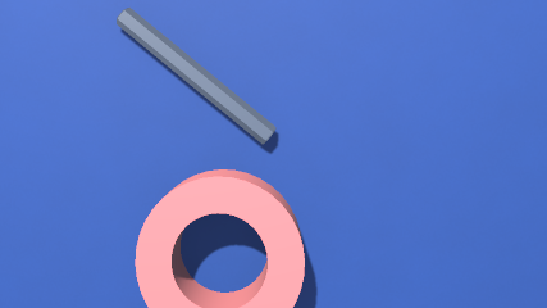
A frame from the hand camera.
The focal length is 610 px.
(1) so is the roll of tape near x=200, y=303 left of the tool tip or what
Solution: Yes
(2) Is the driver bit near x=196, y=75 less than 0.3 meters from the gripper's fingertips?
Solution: Yes
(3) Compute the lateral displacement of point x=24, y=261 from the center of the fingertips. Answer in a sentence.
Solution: To line the gripper up with point x=24, y=261, it needs to move 9.0 centimeters left.
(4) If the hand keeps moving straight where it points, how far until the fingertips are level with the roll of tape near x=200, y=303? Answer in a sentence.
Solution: The forward distance from the fingertips along the gripper's pointing direction to the roll of tape near x=200, y=303 is 9.8 centimeters.
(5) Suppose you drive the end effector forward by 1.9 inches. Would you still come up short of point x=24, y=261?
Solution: Yes
